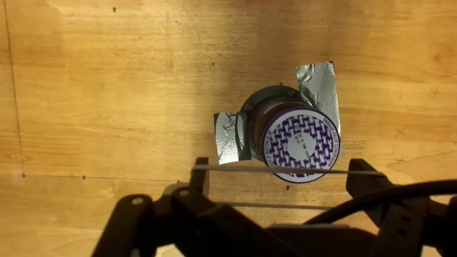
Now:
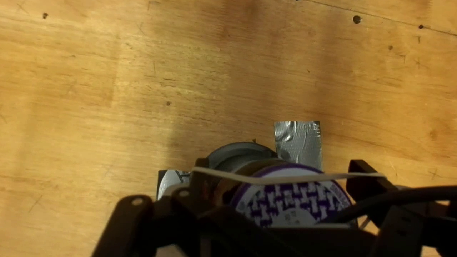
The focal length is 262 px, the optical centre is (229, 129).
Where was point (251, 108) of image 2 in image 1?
[276, 58]
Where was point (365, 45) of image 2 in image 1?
out of view
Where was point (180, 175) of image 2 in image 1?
[229, 115]
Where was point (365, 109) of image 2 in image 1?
[374, 44]
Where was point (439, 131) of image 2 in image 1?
[443, 54]
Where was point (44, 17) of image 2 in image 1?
[114, 10]
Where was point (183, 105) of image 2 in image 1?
[224, 63]
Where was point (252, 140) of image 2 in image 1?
[280, 83]
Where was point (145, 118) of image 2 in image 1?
[199, 77]
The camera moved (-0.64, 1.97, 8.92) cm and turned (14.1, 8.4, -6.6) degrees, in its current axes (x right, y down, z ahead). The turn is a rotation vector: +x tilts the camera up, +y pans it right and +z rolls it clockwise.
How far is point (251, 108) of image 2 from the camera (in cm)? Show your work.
Match in image 1: (276, 58)
Lens distortion: small
With the camera's turn undone = (276, 58) rotated by (-14.1, -8.4, 6.6) degrees = (240, 128)
Parallax in y = 128 - 108 = 20 px
Pixels from centre = 128 - 129 = -1 px
Depth = (focal length * move down - pixels from centre * move ahead) / parallax = (262 * 1.97 - (-1) * 8.92) / 20 = (516.14 - (-8.92)) / 20 = 525.06 / 20 = 26.3 cm
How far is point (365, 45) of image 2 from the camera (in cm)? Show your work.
Match in image 1: out of view, so can't triangulate
Estimated depth ~ 28.2 cm
